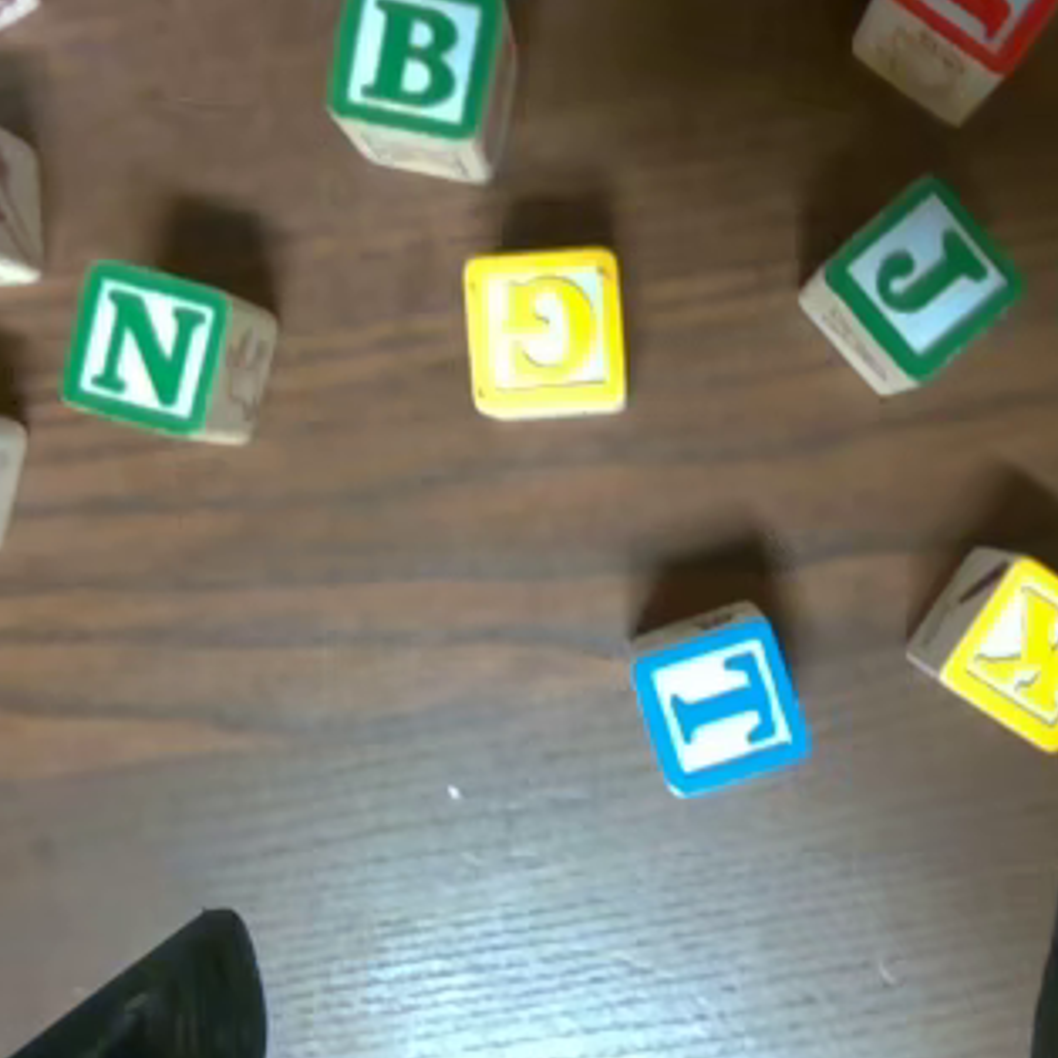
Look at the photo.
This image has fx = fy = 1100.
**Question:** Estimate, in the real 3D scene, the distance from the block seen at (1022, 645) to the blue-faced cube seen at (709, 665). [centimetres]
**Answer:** Roughly 6.3 cm in a straight line.

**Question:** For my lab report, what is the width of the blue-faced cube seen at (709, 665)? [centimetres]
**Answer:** roughly 2.9 cm

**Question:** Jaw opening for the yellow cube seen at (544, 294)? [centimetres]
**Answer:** Looks like 3.0 cm.

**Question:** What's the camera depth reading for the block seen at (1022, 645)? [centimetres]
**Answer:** Depth: 22.0 cm.

